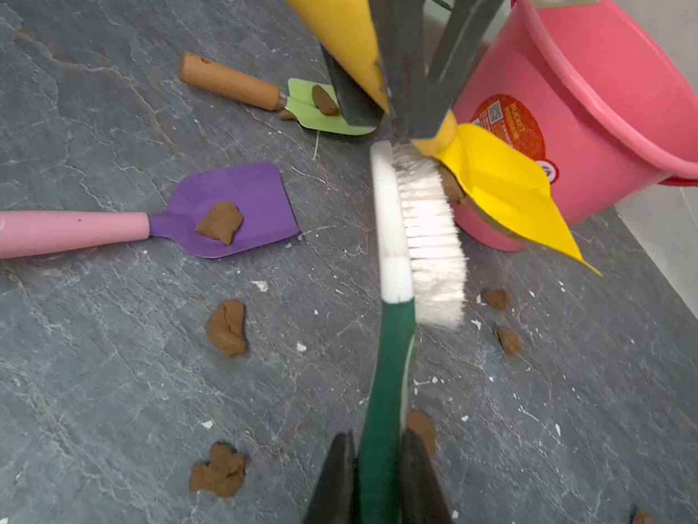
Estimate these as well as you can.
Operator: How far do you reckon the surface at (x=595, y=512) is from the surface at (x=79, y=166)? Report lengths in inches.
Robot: 18.8 inches
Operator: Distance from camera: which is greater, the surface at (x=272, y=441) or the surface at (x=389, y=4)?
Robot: the surface at (x=272, y=441)
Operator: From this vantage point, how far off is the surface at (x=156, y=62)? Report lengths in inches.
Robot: 13.0 inches
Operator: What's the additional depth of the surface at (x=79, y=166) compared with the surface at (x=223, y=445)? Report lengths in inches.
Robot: 1.7 inches
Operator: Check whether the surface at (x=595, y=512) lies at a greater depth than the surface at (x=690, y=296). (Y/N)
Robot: N
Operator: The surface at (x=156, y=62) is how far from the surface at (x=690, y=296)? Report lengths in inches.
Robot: 28.4 inches
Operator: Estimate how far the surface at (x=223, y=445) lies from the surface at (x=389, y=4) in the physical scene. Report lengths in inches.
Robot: 9.0 inches
